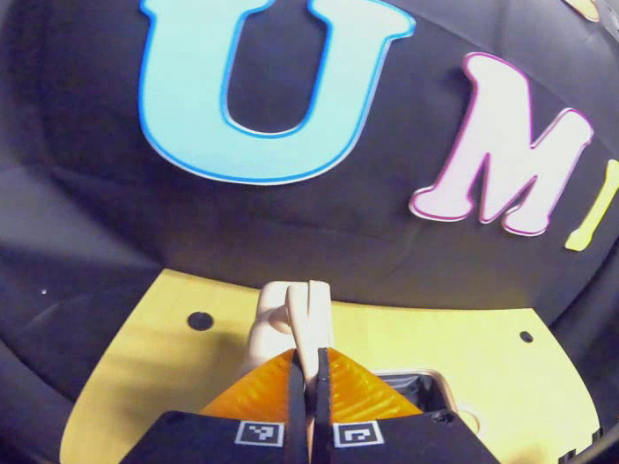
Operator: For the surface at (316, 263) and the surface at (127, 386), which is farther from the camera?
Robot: The surface at (316, 263)
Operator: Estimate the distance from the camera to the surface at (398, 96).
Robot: 33.8 centimeters
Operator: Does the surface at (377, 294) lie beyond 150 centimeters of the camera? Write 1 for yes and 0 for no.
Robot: 0
